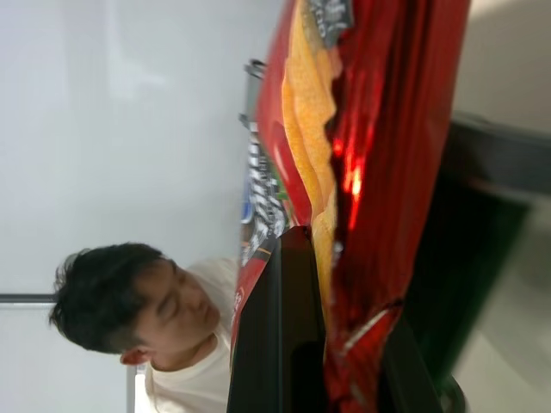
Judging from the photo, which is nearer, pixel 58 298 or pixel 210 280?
pixel 58 298

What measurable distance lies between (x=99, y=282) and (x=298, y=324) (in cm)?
55.8

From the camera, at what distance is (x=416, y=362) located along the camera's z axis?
2.54 inches

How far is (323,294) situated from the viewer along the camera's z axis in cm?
6.8

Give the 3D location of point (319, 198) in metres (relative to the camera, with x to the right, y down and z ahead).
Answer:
(0.009, -0.002, 0.073)

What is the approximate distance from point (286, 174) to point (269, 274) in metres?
0.035

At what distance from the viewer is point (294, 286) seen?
0.069m

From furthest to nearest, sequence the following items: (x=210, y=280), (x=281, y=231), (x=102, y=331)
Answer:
(x=210, y=280), (x=102, y=331), (x=281, y=231)

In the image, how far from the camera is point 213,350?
0.690 metres

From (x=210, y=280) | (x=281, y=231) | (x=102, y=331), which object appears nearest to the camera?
(x=281, y=231)

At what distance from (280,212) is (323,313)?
0.056 meters

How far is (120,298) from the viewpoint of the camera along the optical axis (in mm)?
541

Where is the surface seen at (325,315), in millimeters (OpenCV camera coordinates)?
(10, 21, 65)

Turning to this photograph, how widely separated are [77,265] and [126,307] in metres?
0.106

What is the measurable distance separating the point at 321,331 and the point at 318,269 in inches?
0.52

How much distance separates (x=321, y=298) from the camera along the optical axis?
0.068 m

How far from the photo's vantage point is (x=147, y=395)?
663 millimetres

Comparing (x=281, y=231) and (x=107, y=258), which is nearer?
(x=281, y=231)

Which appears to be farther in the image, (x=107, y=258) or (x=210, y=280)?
(x=210, y=280)

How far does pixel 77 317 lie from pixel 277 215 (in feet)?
1.771

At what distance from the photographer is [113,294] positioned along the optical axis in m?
0.539

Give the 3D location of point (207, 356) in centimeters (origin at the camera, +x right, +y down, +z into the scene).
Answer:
(-13.8, 29.9, 68.3)

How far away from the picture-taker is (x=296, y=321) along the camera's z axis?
0.063m
